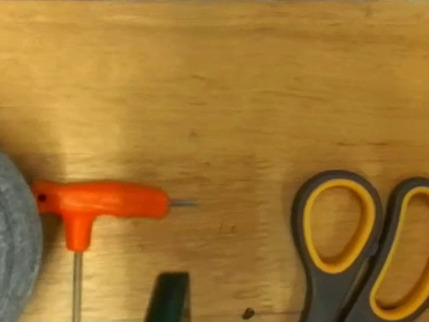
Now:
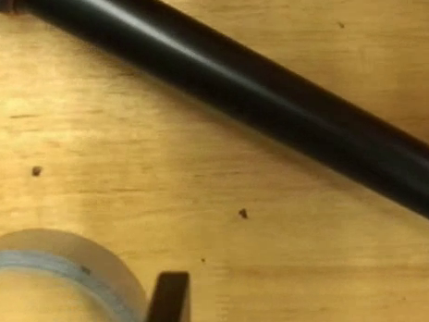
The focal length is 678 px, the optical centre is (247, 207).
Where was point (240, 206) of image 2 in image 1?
out of view
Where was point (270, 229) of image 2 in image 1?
out of view
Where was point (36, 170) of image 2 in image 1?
out of view
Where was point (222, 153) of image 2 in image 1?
out of view
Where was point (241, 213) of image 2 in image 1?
out of view
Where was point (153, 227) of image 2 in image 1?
out of view
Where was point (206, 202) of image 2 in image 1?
out of view
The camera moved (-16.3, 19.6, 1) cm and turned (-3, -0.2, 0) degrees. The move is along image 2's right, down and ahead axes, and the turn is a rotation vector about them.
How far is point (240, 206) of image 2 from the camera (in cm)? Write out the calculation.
Match in image 1: out of view, so can't triangulate
Depth ≈ 30.7 cm
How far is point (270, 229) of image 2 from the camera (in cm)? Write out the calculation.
Match in image 1: out of view, so can't triangulate
Depth ≈ 31.0 cm
